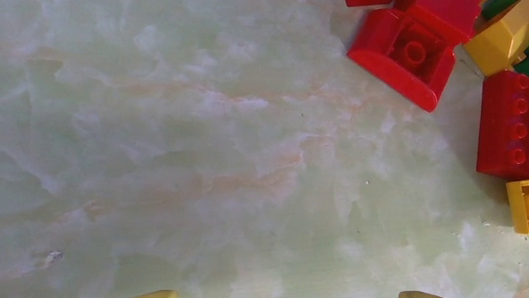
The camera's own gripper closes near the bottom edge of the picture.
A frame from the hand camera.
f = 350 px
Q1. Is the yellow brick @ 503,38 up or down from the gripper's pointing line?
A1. up

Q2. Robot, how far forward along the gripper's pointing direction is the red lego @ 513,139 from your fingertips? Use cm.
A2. about 12.8 cm

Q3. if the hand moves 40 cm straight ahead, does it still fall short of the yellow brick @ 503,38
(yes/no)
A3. no

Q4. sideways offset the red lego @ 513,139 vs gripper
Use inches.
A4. right: 5.3 in

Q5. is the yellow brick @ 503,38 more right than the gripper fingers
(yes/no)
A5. yes

